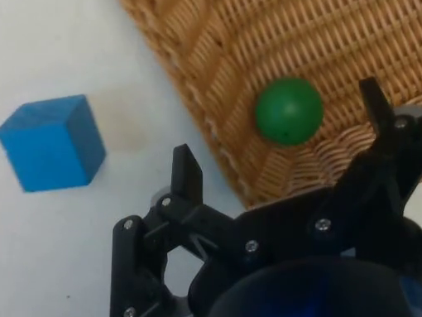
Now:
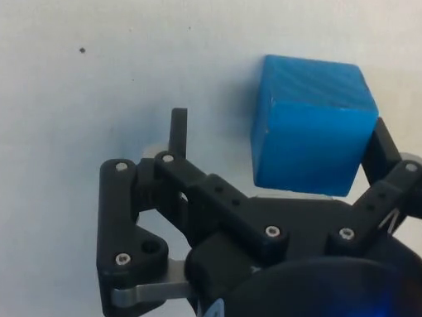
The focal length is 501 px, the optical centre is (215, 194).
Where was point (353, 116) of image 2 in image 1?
[47, 128]
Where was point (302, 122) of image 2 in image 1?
[20, 142]
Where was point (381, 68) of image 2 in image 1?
[98, 89]
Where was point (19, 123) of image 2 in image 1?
out of view
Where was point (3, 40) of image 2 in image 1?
out of view
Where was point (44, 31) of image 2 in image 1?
out of view
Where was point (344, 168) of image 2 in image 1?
[69, 164]
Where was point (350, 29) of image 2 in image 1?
[60, 72]
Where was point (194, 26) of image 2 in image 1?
out of view
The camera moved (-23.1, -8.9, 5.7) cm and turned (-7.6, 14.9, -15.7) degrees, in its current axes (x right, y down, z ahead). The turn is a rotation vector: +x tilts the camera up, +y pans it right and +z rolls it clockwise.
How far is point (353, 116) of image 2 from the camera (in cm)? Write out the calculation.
Match in image 1: (47, 128)
Lens distortion: small
Corrected for the turn = (47, 128) rotated by (7.6, -14.9, 15.7) degrees = (-84, -25)
Disparity in x = -84 − 353 = -437 px
Pixels from centre = -84 − 215 = -299 px
Depth = (focal length × move right − pixels from centre × move ahead) ÷ disparity = (501 × (-23.1) − (-299) × 5.7) ÷ (-437) = (-11573.1 − (-1704.3)) ÷ (-437) = -9868.8 ÷ (-437) = 22.6 cm
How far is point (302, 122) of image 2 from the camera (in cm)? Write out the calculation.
Match in image 1: (20, 142)
Lens distortion: small
Corrected for the turn = (20, 142) rotated by (7.6, -14.9, 15.7) degrees = (-122, -20)
Disparity in x = -122 − 302 = -424 px
Pixels from centre = -122 − 215 = -337 px
Depth = (focal length × move right − pixels from centre × move ahead) ÷ disparity = (501 × (-23.1) − (-337) × 5.7) ÷ (-424) = (-11573.1 − (-1920.9)) ÷ (-424) = -9652.2 ÷ (-424) = 22.8 cm
